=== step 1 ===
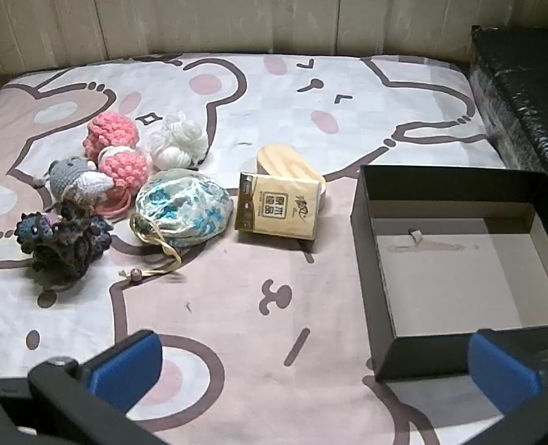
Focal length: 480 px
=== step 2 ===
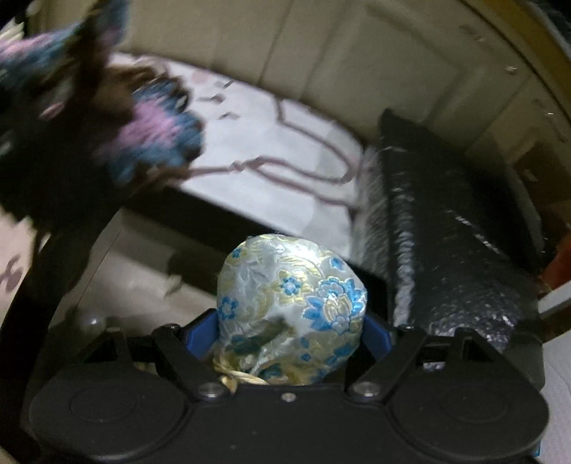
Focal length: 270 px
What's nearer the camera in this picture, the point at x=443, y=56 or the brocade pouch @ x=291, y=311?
brocade pouch @ x=291, y=311
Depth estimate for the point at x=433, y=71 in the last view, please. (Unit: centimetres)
27.1
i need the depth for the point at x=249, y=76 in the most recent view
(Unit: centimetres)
36.8
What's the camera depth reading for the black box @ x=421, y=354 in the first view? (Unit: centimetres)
30.3
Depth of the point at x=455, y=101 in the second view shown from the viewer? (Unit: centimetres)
28.8
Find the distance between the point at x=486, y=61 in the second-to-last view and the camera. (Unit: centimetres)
48.2
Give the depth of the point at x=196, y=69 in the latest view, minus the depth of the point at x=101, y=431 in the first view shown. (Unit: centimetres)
27.9
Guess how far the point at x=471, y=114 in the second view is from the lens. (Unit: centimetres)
29.0
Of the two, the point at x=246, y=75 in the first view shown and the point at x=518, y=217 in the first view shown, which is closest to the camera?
point at x=518, y=217 in the first view shown
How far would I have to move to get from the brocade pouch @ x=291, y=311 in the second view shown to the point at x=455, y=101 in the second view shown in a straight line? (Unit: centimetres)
38.6
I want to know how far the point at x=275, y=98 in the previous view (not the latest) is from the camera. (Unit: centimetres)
55.3
